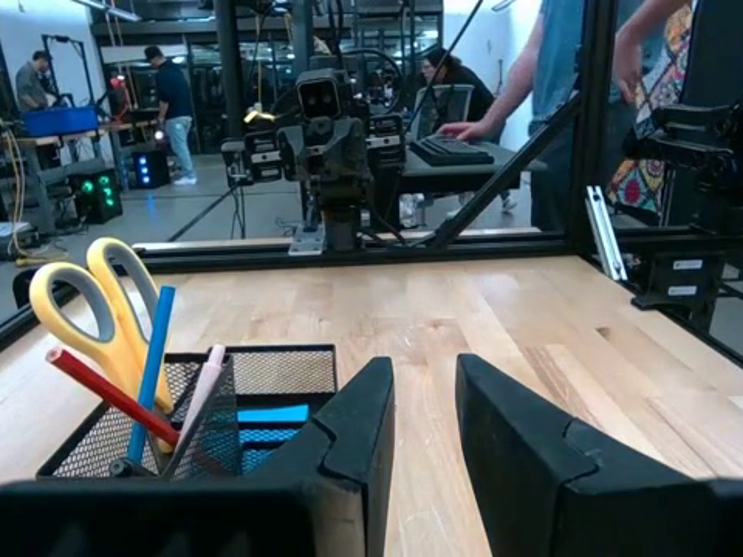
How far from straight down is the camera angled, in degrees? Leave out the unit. 69
